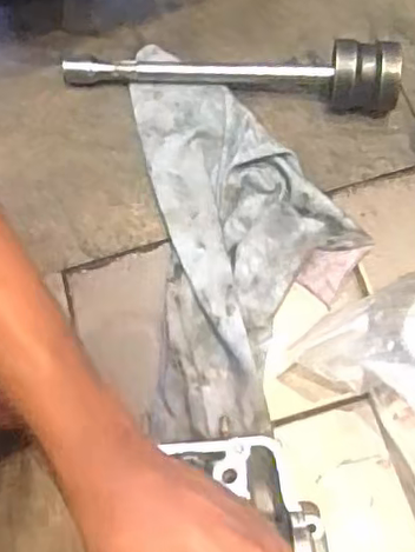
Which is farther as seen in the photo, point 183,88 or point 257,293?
point 183,88

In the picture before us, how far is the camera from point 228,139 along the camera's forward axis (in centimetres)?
51.0

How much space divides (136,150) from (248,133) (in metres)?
0.089

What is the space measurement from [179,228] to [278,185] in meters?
0.078

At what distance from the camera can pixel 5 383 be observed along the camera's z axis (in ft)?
1.061

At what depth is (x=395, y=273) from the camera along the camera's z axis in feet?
1.695

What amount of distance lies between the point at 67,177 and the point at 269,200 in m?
0.155

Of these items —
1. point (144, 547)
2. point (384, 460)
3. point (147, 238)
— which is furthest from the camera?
point (147, 238)

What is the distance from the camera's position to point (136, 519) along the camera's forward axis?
31.3cm

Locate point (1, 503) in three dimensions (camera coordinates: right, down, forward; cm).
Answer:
(-13.3, 14.2, 47.1)

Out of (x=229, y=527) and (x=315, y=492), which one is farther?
(x=315, y=492)

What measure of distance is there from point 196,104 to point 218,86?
23mm

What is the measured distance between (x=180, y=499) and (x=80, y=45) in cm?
39.2

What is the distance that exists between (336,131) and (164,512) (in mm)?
320

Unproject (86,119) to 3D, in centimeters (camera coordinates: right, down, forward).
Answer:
(-9.7, -12.6, 53.7)

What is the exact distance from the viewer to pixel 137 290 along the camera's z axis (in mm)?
511

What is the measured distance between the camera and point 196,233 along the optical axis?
488 mm

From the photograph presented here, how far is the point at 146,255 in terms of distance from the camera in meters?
0.516

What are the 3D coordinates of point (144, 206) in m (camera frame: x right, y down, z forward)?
(-0.048, -0.055, 0.521)

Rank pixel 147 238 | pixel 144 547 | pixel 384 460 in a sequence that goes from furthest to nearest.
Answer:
pixel 147 238, pixel 384 460, pixel 144 547

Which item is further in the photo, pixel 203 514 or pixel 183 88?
pixel 183 88

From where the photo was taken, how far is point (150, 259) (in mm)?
516

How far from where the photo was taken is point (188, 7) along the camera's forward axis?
553 millimetres
